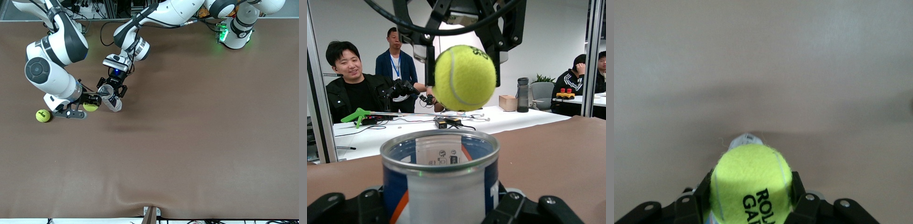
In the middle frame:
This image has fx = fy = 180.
(1) I want to know how far the can seen at x=440, y=178 is from the camera. Measure in cm. No need to be exact. Reply in plain English.
Solution: Around 8 cm.
(2) 13 cm: is the ball seen at x=465, y=78 wider than that?
Solution: no
(3) The can seen at x=440, y=178 and the ball seen at x=465, y=78: distance, in cm? No need to be exact. Reply in plain English.
Solution: Best guess: 13 cm.
